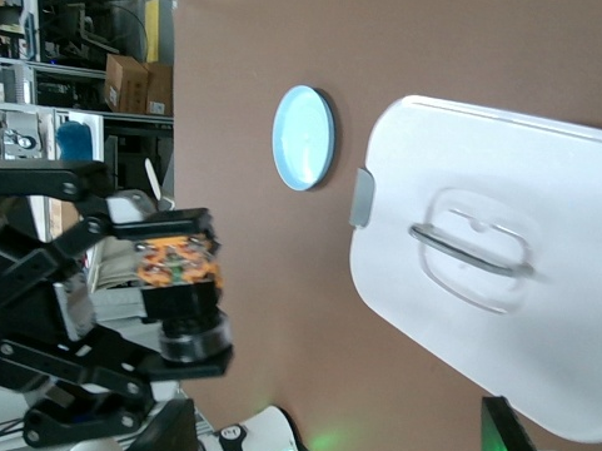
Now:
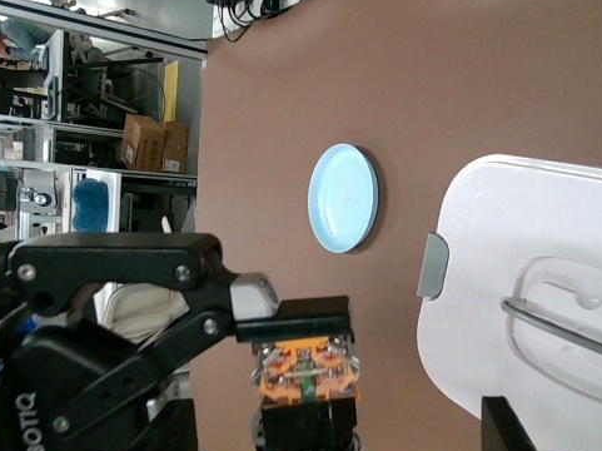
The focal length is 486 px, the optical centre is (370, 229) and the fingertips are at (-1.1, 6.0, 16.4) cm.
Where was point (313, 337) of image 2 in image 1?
[173, 236]
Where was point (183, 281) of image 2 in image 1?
[70, 194]
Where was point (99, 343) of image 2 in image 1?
[18, 242]
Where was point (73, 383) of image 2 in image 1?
out of view
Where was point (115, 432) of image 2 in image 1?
[34, 307]
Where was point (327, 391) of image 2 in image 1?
[190, 277]
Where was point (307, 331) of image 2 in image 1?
[166, 231]
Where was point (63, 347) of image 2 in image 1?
out of view
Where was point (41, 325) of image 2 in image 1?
out of view
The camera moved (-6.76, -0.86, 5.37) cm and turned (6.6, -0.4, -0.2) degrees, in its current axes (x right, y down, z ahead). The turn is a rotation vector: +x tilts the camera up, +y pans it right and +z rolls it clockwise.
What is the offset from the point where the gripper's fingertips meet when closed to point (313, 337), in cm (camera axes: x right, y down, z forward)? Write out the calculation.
Same point in image 1: (173, 236)
Lens distortion: small
Without the rotation = (173, 236) rotated by (-6.6, 0.4, 0.2) degrees = (175, 292)
Parallax in x = 175 - 313 = -138 px
Pixels from centre = 175 - 370 = -195 px
Depth = (focal length * move right - pixels from centre * move ahead) / parallax = (486 * (-6.76) - (-195) * 5.37) / (-138) = (-3285.36 - (-1047.15)) / (-138) = -2238.21 / (-138) = 16.2 cm
Right of the camera = (x - centre x) * depth / focal length = (313 - 370) * 16.2 / 486 = -1.9 cm
Down from the camera = (y - centre y) * depth / focal length = (337 - 229) * 16.2 / 486 = 3.6 cm
From the fingertips = (right, down, depth) - fingertips = (-1.9, 3.6, 16.2) - (-1.1, 6.0, 16.4) = (-0.8, -2.4, -0.2) cm
Between the fingers? no
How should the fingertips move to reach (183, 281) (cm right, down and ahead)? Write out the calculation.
Same point in image 1: (70, 194)
Lens distortion: small
Without the rotation = (70, 194) rotated by (-6.6, 0.4, 0.2) degrees = (75, 249)
Parallax in x = 75 - 183 = -108 px
Pixels from centre = 75 - 370 = -295 px
Depth = (focal length * move right - pixels from centre * move ahead) / parallax = (486 * (-6.76) - (-295) * 5.37) / (-108) = (-3285.36 - (-1584.15)) / (-108) = -1701.21 / (-108) = 15.8 cm
Right of the camera = (x - centre x) * depth / focal length = (183 - 370) * 15.8 / 486 = -6.1 cm
Down from the camera = (y - centre y) * depth / focal length = (281 - 229) * 15.8 / 486 = 1.7 cm
From the fingertips = (right, down, depth) - fingertips = (-6.1, 1.7, 15.8) - (-1.1, 6.0, 16.4) = (-5.0, -4.3, -0.6) cm
Between the fingers? no
